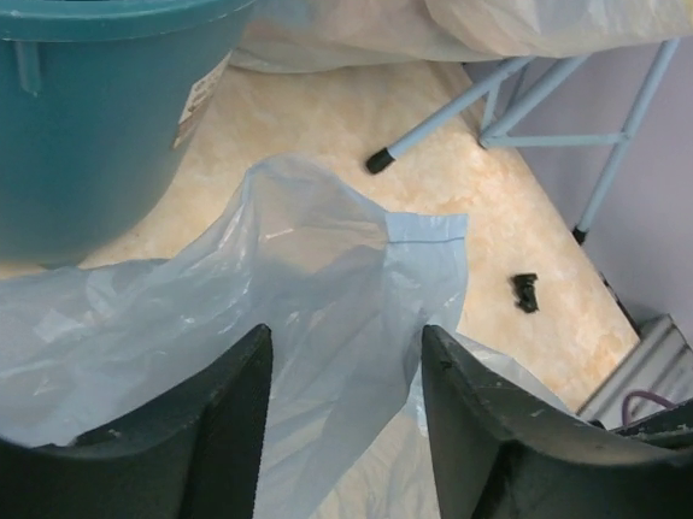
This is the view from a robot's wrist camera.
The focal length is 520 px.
Prompt: What's the range from the camera to point (347, 499)? Use a full sentence.
Response: The distance from the camera to point (347, 499) is 0.391 m.

Prompt: Give the pixel coordinates of the trash bin.
Response: (7, 139)

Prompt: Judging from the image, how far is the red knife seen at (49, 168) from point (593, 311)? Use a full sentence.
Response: I can't spot any red knife.

Prompt: Where in the image do you see any trash bag, and how far from the camera (in metres)?
Response: (334, 259), 0.164 m

